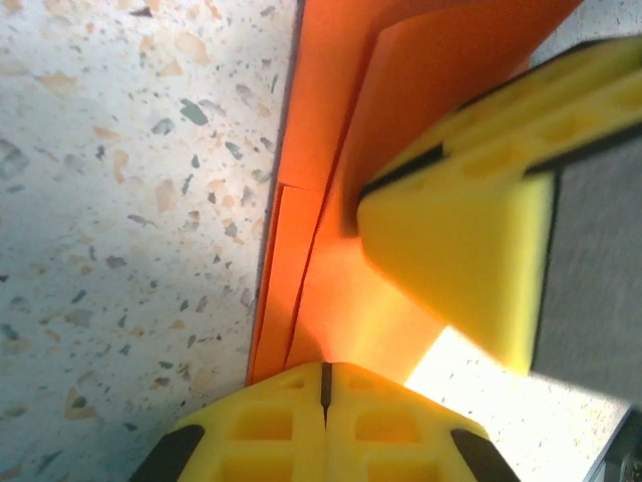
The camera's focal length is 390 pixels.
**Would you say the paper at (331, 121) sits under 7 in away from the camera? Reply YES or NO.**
YES

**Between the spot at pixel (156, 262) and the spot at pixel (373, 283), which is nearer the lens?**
the spot at pixel (156, 262)

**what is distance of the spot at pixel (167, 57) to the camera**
2.5 in

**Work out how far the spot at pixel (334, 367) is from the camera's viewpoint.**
3.3 in

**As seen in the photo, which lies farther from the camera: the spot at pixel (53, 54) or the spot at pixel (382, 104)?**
the spot at pixel (382, 104)

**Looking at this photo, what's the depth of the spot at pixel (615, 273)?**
2.1 in

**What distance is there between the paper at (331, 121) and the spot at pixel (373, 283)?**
1.6 in

